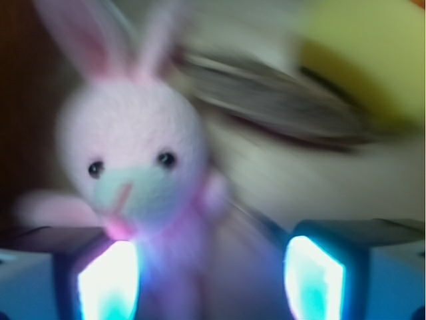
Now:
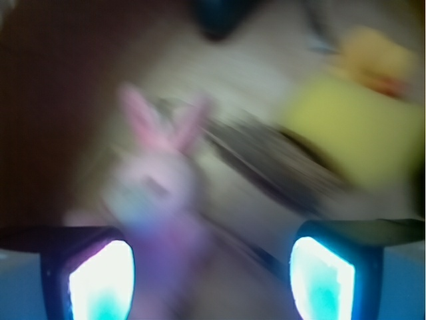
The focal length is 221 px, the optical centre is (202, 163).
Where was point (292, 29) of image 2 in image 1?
out of view
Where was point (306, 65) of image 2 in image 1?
out of view
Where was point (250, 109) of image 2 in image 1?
[232, 34]
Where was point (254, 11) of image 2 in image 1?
out of view
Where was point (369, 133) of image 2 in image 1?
[373, 30]
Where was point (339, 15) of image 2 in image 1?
out of view
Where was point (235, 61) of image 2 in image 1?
out of view
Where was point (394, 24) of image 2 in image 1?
out of view
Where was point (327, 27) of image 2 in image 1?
out of view
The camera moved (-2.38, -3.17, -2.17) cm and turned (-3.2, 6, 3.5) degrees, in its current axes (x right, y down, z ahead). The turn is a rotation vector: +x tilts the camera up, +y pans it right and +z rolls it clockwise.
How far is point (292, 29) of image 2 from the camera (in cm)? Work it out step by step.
Match in image 1: out of view, so can't triangulate
Depth by eye ≈ 10.5 cm
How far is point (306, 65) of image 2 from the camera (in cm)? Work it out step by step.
Match in image 1: out of view, so can't triangulate
Depth by eye ≈ 10.4 cm
